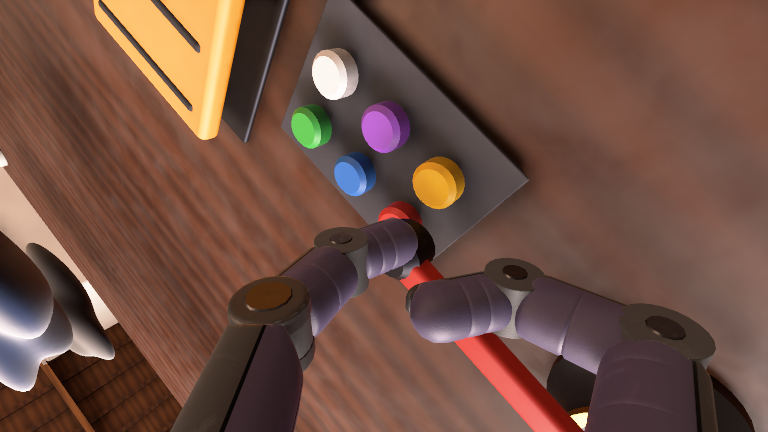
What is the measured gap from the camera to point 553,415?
17.5cm

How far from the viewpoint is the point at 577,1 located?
0.509 ft

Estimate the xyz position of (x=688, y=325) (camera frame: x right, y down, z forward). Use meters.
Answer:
(0.067, 0.024, 0.082)

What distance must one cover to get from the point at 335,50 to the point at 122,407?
138.55 inches

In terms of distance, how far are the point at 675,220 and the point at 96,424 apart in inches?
141.97

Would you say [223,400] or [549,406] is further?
[549,406]

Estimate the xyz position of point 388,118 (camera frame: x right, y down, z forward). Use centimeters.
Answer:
(0.2, -5.3, 20.3)

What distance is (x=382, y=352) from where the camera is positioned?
354mm

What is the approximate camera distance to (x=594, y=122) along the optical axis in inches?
6.69

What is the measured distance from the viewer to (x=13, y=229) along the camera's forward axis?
6.091ft

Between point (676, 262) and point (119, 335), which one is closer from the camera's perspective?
point (676, 262)

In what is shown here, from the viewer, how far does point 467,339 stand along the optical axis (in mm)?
184

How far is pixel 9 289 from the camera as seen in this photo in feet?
1.30

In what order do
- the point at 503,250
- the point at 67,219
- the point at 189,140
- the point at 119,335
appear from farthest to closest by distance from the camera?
the point at 119,335 → the point at 67,219 → the point at 189,140 → the point at 503,250

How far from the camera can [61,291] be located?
0.87 meters

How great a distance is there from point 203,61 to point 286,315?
24.1 centimetres

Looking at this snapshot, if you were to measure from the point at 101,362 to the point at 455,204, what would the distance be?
3.60 m

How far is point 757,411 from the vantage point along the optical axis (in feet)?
0.59

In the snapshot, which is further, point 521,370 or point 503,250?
point 503,250

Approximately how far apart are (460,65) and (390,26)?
0.158ft

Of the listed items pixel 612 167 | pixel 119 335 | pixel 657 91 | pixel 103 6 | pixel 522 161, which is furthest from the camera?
pixel 119 335

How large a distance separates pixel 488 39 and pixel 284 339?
0.17m

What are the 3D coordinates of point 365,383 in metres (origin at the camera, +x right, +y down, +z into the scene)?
(-0.020, 0.180, 0.399)
